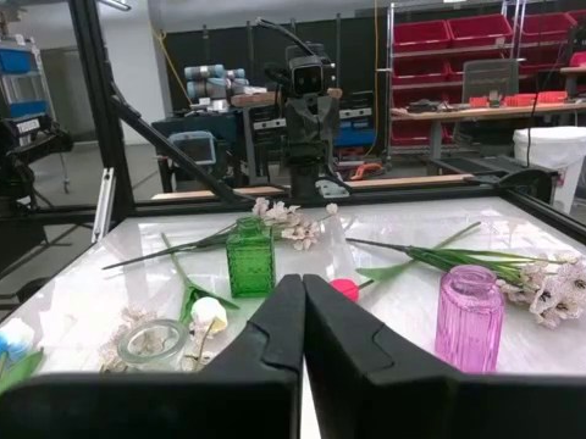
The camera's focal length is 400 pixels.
<question>What depth would a depth sensor at the camera report for the spot at (57,71)?</question>
<answer>14 feet</answer>
<question>What depth would a depth sensor at the camera report for the spot at (582,18)?</question>
<answer>13 feet</answer>
<question>What depth would a depth sensor at the camera report for the spot at (435,54)?</question>
<answer>13 feet</answer>
<question>What depth would a depth sensor at the camera report for the spot at (122,233)?</question>
<answer>2 feet</answer>
<question>What depth would a depth sensor at the camera report for the spot at (235,137)?</question>
<answer>9 feet</answer>
<question>Can you estimate how far the spot at (582,18) is from the spot at (316,354)?</question>
<answer>17 feet</answer>
<question>Of the spot at (316,354) and the spot at (11,421), is the latter farther from the camera?</question>
<answer>No</answer>
<question>In the actual world, the spot at (57,71) is how far from the spot at (435,54)?</question>
<answer>14 feet</answer>
